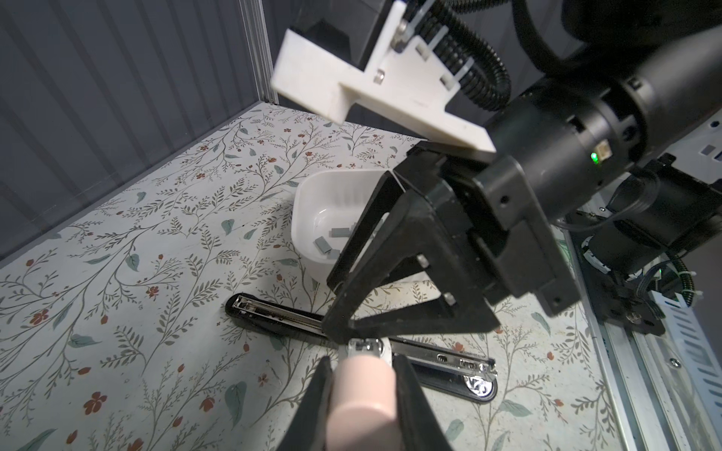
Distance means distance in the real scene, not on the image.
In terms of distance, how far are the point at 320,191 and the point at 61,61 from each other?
387mm

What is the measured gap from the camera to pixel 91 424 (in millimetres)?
221

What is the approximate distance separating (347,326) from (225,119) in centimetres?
68.2

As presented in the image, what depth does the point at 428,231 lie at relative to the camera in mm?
93

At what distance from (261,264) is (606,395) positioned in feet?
1.34

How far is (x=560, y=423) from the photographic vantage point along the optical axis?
0.790 ft

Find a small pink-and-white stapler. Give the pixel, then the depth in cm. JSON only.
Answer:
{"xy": [363, 394], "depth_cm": 7.0}

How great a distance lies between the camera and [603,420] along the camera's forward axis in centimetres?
24.5

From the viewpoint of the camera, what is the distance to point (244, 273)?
32.9cm

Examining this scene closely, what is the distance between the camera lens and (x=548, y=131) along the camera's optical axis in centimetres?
10.2

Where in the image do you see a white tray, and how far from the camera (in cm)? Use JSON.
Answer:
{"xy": [308, 195], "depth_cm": 36.9}

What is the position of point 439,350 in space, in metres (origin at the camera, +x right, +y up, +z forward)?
(0.078, -0.118, 0.254)

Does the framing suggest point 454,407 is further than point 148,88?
No

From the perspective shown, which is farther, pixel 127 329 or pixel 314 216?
pixel 314 216

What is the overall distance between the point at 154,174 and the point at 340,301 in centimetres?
50.0

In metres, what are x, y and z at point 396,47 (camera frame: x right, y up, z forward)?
(0.014, 0.070, 0.106)

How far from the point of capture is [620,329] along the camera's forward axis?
1.013ft

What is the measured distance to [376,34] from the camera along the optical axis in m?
0.09

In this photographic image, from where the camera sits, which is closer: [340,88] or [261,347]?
[340,88]
